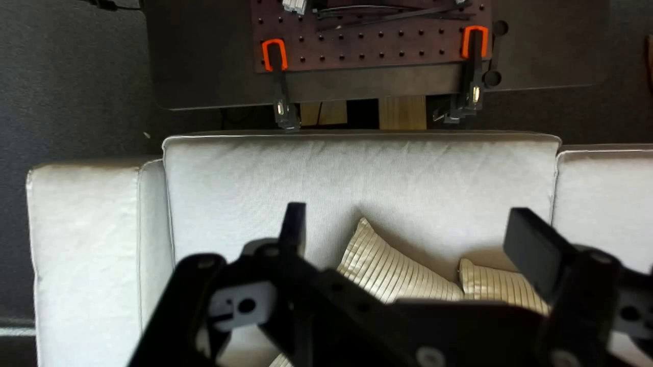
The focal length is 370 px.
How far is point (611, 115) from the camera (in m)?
1.555
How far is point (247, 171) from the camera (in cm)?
85.2
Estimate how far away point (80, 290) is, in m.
0.841
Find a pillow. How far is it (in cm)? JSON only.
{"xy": [491, 284], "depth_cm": 78.8}
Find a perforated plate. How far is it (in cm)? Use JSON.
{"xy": [416, 41], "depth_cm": 77.6}
